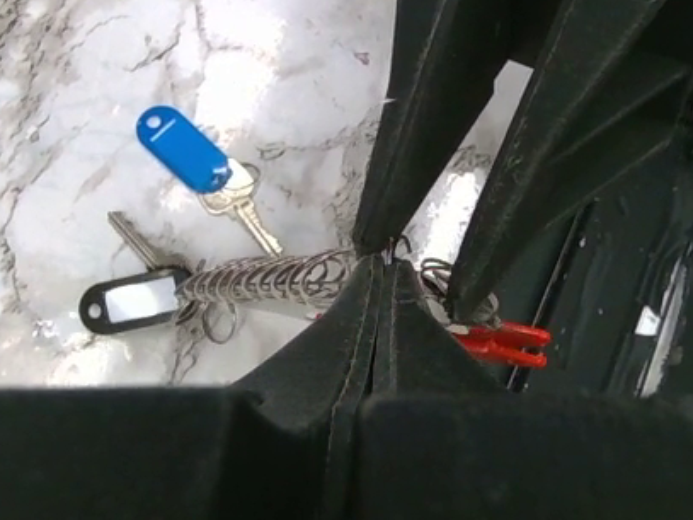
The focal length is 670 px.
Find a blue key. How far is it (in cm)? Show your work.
Location: (169, 135)
Opposite edges: (144, 112), (223, 187)
Size in the image = sqrt((223 - 144)^2 + (187 - 112)^2) = 109 px
Physical size ≈ 5.0 cm
Depth = focal length * physical size / size in the image = 670 * 5.0 / 109 = 30.7 cm
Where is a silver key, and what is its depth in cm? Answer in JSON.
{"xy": [234, 200], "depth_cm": 30.6}
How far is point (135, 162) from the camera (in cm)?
29.8
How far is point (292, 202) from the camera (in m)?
0.315
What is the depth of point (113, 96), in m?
0.302
